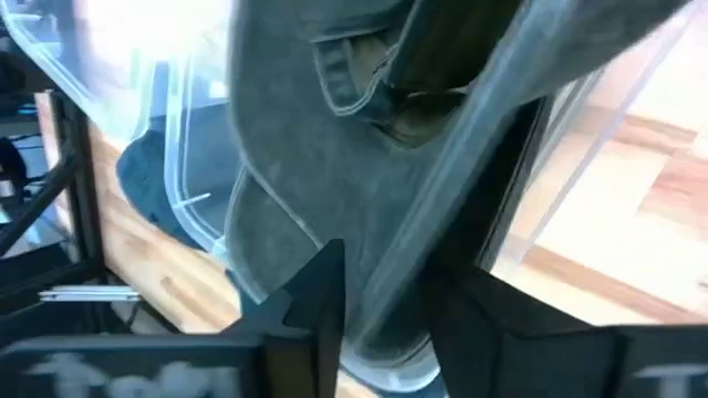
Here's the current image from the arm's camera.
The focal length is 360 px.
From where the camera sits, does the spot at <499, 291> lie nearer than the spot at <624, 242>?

yes

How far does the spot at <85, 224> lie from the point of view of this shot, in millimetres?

659 millimetres

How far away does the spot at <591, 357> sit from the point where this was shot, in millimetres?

40 millimetres

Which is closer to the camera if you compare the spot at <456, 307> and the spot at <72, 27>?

the spot at <456, 307>

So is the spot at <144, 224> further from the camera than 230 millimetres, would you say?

yes

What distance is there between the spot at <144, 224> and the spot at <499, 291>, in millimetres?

621 millimetres

